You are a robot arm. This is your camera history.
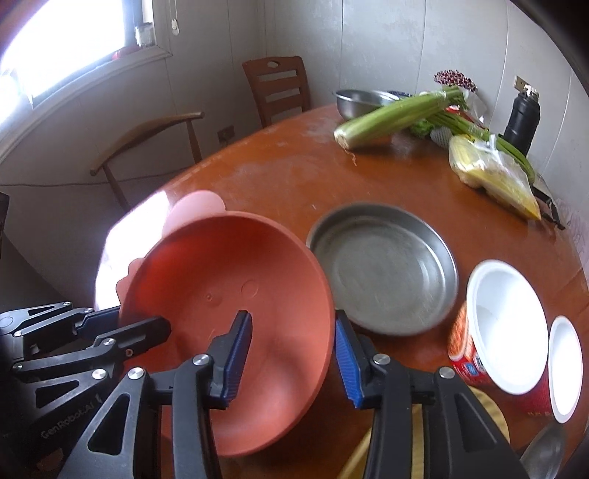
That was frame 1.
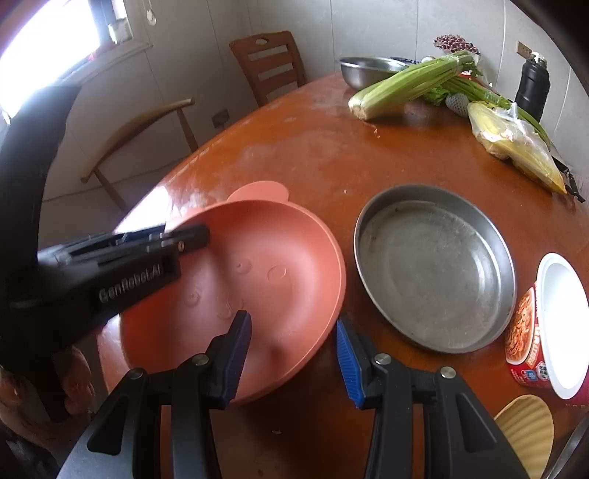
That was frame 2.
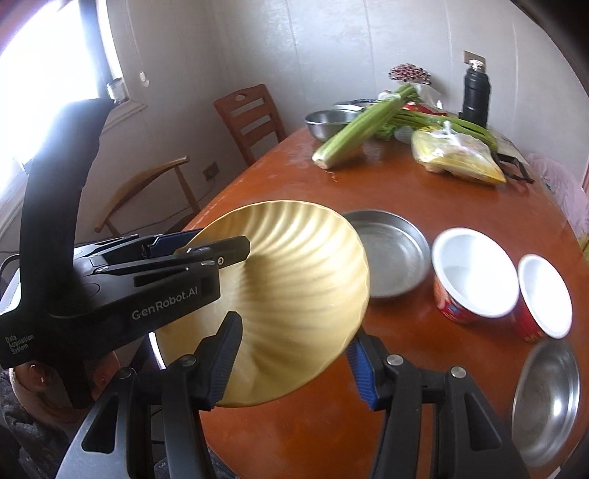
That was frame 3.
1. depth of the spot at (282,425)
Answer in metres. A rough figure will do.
0.16 m
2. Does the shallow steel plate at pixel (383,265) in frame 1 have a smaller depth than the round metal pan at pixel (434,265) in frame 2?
no
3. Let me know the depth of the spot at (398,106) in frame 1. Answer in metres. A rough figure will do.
0.30 m
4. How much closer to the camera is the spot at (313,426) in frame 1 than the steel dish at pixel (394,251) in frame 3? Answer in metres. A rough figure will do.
0.14 m
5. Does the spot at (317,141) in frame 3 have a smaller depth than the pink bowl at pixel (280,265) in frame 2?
no
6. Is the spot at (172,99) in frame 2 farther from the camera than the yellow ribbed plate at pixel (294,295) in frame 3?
yes
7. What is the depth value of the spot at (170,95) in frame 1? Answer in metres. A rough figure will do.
0.68 m
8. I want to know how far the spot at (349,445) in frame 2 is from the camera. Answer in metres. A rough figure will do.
0.09 m
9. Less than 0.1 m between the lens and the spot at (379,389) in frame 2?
yes
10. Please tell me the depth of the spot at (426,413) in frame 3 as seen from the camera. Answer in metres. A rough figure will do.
0.14 m
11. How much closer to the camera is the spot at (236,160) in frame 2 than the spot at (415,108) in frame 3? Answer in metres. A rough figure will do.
0.21 m
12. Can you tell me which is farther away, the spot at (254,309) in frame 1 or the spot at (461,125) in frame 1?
the spot at (461,125) in frame 1
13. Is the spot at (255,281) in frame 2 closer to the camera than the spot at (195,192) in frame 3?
yes
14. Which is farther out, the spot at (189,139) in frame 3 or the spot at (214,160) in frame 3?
the spot at (214,160) in frame 3
